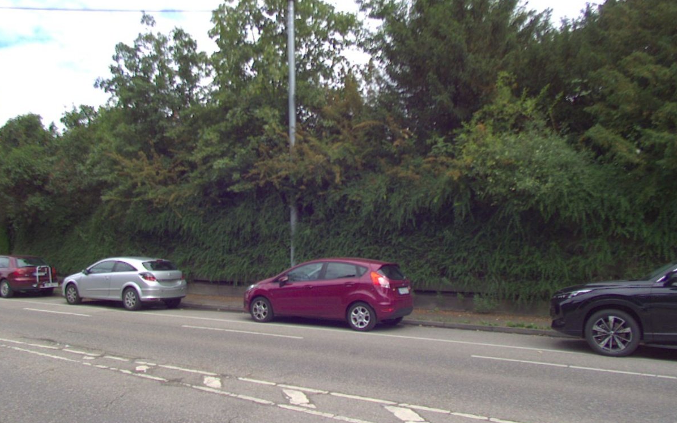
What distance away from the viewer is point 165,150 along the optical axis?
19.3m

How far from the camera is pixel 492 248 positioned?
13.5 meters

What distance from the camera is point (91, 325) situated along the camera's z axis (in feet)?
36.3

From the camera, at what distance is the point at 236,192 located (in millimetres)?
18216

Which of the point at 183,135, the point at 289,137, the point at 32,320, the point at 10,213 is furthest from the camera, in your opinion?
the point at 10,213

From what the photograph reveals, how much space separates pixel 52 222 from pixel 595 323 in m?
19.0

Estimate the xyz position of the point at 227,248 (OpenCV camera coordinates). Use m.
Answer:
(-3.44, 1.12, 17.16)

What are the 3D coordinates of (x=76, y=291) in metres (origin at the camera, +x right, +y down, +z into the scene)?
(-7.67, 2.25, 15.74)

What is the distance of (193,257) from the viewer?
18.0 metres

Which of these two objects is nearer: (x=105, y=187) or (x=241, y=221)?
(x=241, y=221)

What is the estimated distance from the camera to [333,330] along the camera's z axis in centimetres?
1112

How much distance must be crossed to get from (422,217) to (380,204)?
1122mm

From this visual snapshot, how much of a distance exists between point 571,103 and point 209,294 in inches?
448

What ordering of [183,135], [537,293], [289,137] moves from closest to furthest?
1. [537,293]
2. [289,137]
3. [183,135]

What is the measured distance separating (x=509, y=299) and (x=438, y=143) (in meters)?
4.15

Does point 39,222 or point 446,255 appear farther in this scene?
point 39,222

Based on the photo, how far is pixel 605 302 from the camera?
9.16 metres

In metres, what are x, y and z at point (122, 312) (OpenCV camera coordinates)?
(-5.53, 2.52, 13.86)

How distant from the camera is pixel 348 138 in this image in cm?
1576

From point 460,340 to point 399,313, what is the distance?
1.63 meters

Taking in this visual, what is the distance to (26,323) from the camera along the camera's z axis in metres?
11.3

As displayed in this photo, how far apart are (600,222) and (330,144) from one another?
6684mm

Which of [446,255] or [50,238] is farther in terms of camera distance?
[50,238]
